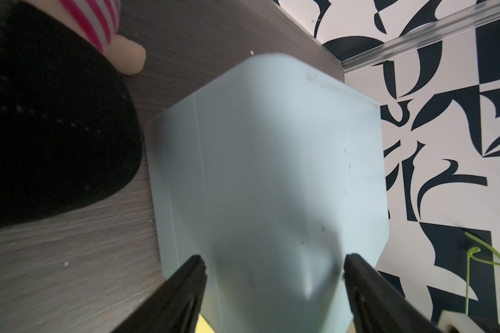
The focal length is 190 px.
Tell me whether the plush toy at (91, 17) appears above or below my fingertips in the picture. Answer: above
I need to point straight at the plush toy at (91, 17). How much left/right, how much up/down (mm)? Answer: left: 103; up: 108
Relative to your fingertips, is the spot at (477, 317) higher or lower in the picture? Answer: lower
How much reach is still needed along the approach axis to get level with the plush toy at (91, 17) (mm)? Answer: 68
